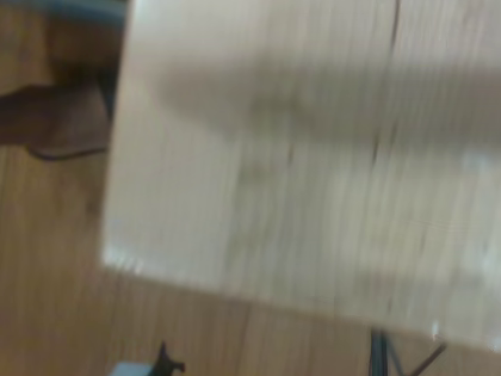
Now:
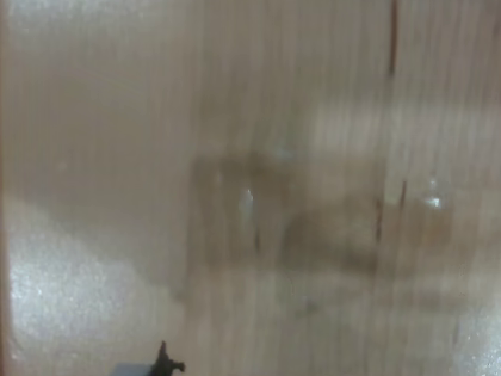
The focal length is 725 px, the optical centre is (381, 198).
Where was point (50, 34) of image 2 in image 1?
[167, 3]
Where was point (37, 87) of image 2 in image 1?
[153, 39]
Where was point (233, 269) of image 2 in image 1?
[270, 177]
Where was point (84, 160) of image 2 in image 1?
[177, 92]
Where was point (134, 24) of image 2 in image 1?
[223, 0]
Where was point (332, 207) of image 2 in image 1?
[344, 136]
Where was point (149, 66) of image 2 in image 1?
[230, 29]
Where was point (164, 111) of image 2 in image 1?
[235, 61]
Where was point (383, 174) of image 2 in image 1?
[381, 115]
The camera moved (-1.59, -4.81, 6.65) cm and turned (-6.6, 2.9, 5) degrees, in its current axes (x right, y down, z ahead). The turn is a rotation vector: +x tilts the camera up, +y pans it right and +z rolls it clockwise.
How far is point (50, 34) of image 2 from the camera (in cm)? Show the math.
In image 1: (167, 3)
Lens distortion: small
Corrected for the turn = (167, 3) rotated by (6.6, -2.9, -5) degrees = (97, -72)
Parallax in y = -72 - 34 = -106 px
Pixels from centre = -72 - 198 = -270 px
Depth = (focal length * move down - pixels from centre * move ahead) / parallax = (725 * (-4.81) - (-270) * 6.65) / (-106) = (-3487.25 - (-1795.5)) / (-106) = -1691.75 / (-106) = 16.0 cm
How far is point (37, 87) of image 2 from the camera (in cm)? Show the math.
In image 1: (153, 39)
Lens distortion: small
Corrected for the turn = (153, 39) rotated by (6.6, -2.9, -5) degrees = (87, -31)
Parallax in y = -31 - 87 = -118 px
Pixels from centre = -31 - 198 = -229 px
Depth = (focal length * move down - pixels from centre * move ahead) / parallax = (725 * (-4.81) - (-229) * 6.65) / (-118) = (-3487.25 - (-1522.85)) / (-118) = -1964.4 / (-118) = 16.6 cm
